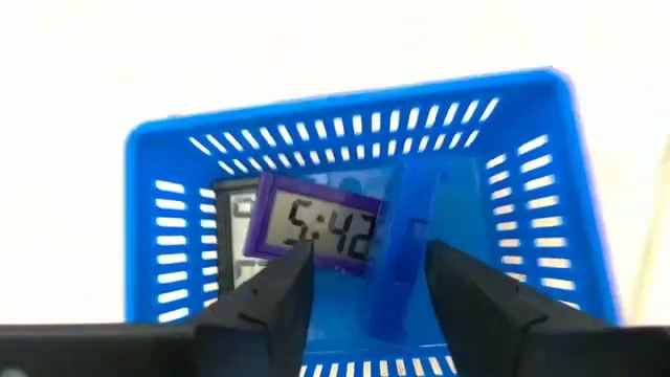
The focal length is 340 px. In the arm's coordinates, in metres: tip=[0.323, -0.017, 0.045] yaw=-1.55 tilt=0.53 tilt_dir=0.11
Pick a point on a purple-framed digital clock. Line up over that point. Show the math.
Purple-framed digital clock: pixel (315, 227)
Spot straight below the gripper: (366, 252)
Error right in the image ≈ -0.020 m
Error up in the image ≈ 0.010 m
Image right, in the arm's axes = (cos(yaw), sin(yaw)) = (cos(-1.55), sin(-1.55)) = (0.021, -1.000)
Image up, in the arm's axes = (-sin(yaw), cos(yaw)) = (1.000, 0.021)
Move = error right × image right + error up × image up = -0.020 × (0.021, -1.000) + 0.010 × (1.000, 0.021) = (0.010, 0.020) m
New position = tip + move = (0.323, -0.017) + (0.010, 0.020) = (0.333, 0.003) m
Length of the move = √(0.010² + 0.020²) = 0.022 m
Lined up before moving (within 0.02 m)? 0.022 ≥ 0.02, so no
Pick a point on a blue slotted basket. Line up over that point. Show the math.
Blue slotted basket: pixel (158, 211)
Spot straight below the gripper: (366, 252)
Error right in the image ≈ -0.076 m
Error up in the image ≈ 0.016 m
Image right, in the arm's axes = (cos(yaw), sin(yaw)) = (cos(-1.55), sin(-1.55)) = (0.021, -1.000)
Image up, in the arm's axes = (-sin(yaw), cos(yaw)) = (1.000, 0.021)
Move = error right × image right + error up × image up = -0.076 × (0.021, -1.000) + 0.016 × (1.000, 0.021) = (0.014, 0.076) m
New position = tip + move = (0.323, -0.017) + (0.014, 0.076) = (0.337, 0.059) m
Length of the move = √(0.014² + 0.076²) = 0.077 m
Lined up before moving (within 0.02 m)? 0.077 ≥ 0.02, so no
